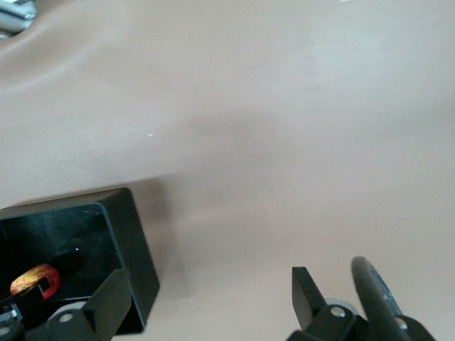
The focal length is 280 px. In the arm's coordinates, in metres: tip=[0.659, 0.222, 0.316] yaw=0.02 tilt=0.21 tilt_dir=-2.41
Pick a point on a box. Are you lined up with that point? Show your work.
Box: pixel (132, 249)
Going straight down, the gripper lands at: (250, 160)
Gap right in the picture ≈ -0.191 m
Gap up in the picture ≈ -0.142 m
Picture right, in the arm's axes = (cos(yaw), sin(yaw)) = (cos(0.02), sin(0.02)) = (1.000, 0.020)
Picture up, in the arm's axes = (-sin(yaw), cos(yaw)) = (-0.020, 1.000)
Move = gap right × picture right + gap up × picture up = -0.191 × (1.000, 0.020) + (-0.142) × (-0.020, 1.000) = (-0.188, -0.146) m
New position = tip + move = (0.659, 0.222) + (-0.188, -0.146) = (0.471, 0.076) m
Distance to move = √((-0.188)² + (-0.146)²) = 0.238 m
Lined up (within 0.02 m)? 0.238 ≥ 0.02, so no
